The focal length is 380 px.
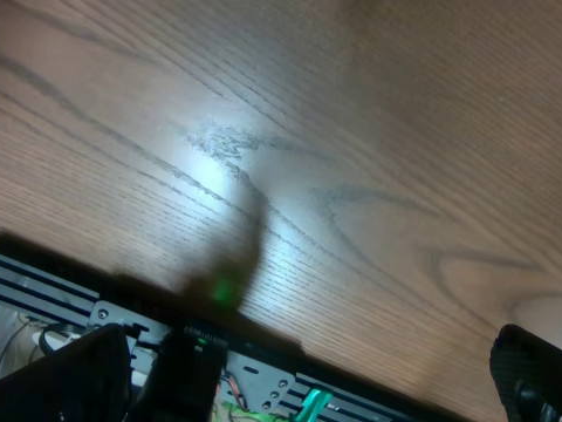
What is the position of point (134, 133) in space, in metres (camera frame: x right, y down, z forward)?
(-0.113, -0.060, 0.301)

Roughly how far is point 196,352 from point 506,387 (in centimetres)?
31.1

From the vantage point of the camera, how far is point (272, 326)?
383 mm

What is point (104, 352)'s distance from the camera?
89 mm

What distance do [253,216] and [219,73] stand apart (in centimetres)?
11.7

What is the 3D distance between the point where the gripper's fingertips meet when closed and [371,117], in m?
0.22

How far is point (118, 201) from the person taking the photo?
1.081 ft

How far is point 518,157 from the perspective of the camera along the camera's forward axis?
0.941 feet

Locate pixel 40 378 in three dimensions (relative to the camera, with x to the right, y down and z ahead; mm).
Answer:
(-43, 30, 70)

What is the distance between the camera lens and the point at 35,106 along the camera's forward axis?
0.30 metres

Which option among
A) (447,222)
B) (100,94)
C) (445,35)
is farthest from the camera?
(447,222)

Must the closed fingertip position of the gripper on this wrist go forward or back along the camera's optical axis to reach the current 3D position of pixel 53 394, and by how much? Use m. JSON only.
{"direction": "back", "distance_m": 0.023}

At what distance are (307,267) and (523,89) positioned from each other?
22.4 centimetres

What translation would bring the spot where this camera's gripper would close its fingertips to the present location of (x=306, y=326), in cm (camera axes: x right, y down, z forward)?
(2.0, 8.2, 28.5)

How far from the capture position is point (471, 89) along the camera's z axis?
0.27 meters

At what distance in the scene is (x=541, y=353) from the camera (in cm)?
7.2

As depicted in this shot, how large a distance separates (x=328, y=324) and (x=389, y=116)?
0.21m

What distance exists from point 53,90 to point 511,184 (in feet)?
1.19

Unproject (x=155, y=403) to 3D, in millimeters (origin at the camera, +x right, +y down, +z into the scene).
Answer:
(-106, 163, 326)

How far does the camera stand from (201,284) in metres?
0.36

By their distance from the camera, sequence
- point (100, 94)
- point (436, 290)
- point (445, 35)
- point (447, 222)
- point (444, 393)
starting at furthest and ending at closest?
point (444, 393) > point (436, 290) > point (447, 222) > point (100, 94) > point (445, 35)

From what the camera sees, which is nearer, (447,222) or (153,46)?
(153,46)

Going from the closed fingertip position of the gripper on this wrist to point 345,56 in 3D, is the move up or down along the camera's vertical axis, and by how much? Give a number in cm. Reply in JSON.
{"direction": "up", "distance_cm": 14.2}

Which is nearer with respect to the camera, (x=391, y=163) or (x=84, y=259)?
(x=391, y=163)

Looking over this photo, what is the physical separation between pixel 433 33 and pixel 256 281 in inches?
9.85

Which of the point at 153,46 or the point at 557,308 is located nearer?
the point at 153,46

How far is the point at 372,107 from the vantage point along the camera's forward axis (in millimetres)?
279
